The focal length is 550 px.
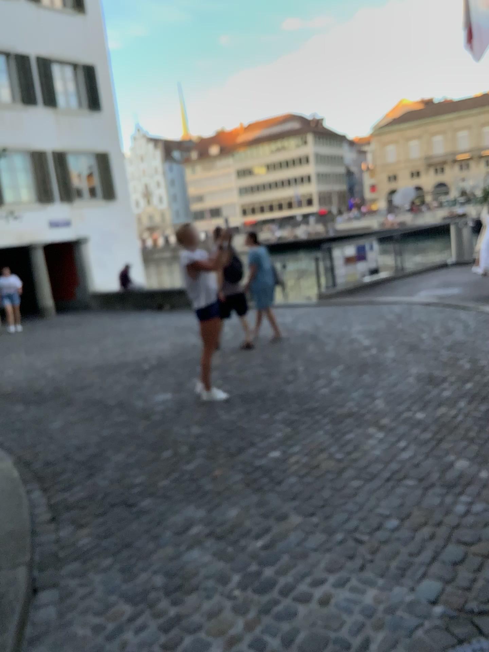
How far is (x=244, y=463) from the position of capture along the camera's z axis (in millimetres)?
3705

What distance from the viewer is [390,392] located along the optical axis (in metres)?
4.89

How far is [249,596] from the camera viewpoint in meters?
2.28

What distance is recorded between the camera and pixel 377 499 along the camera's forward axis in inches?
118

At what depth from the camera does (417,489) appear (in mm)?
3062

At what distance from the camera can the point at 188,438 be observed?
436 centimetres

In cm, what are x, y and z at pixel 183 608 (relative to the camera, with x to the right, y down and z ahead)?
(-24, 118, 225)

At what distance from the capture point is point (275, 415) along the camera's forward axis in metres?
4.67

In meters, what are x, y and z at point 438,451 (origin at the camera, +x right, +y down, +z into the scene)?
(1.25, 0.85, 3.56)

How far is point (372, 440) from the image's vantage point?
151 inches

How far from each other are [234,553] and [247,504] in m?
0.50

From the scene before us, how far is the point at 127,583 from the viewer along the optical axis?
8.18 ft

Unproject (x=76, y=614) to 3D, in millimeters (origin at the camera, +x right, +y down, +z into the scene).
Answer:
(-704, 1243, 2326)

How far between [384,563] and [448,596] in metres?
0.31

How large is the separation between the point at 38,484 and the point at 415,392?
3123 millimetres

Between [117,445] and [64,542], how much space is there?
143 centimetres
